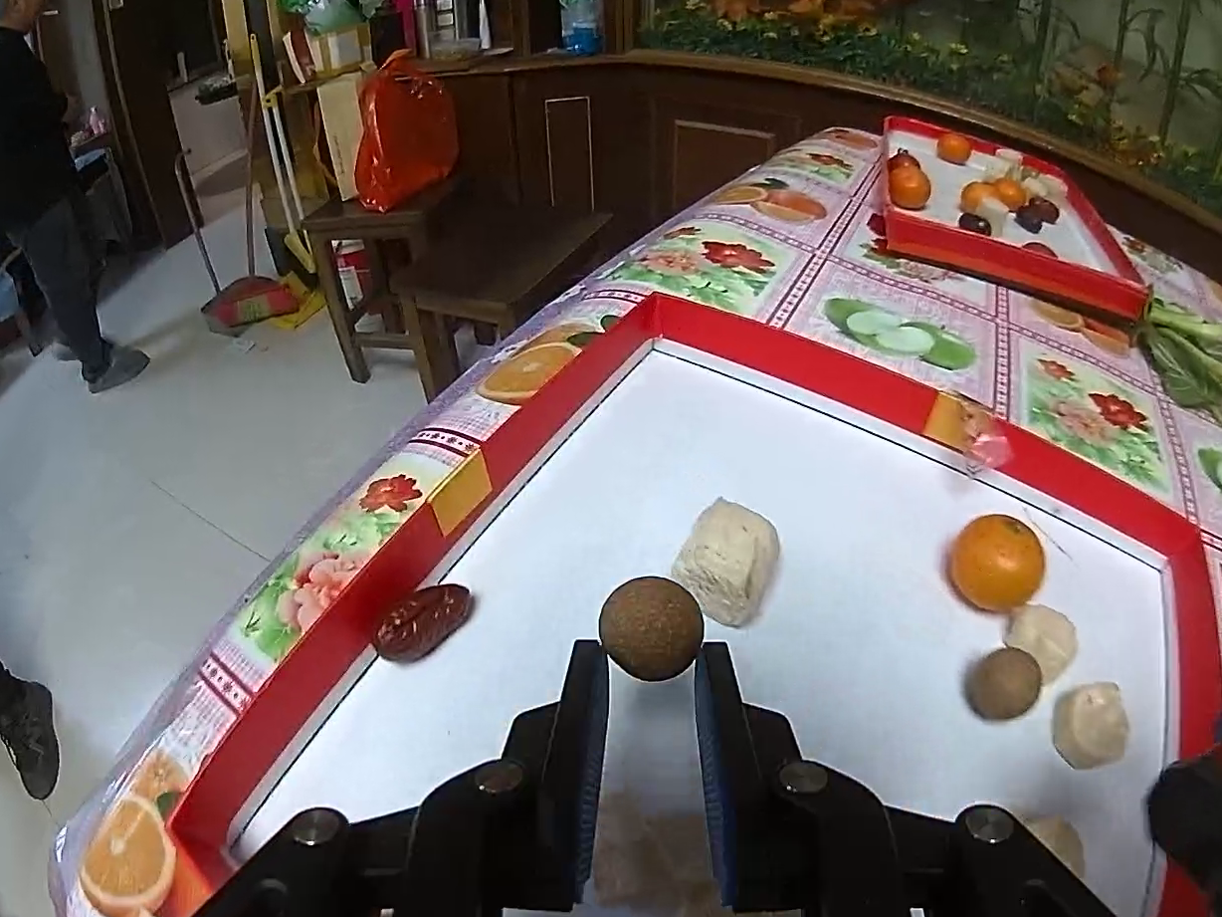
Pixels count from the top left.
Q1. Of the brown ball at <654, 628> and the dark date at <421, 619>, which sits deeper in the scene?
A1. dark date

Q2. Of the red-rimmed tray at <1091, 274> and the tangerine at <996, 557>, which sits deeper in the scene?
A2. red-rimmed tray

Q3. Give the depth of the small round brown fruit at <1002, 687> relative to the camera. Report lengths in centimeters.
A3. 14.6

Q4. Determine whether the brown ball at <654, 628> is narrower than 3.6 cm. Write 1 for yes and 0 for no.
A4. 1

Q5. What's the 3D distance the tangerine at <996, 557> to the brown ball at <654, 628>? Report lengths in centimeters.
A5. 11.9

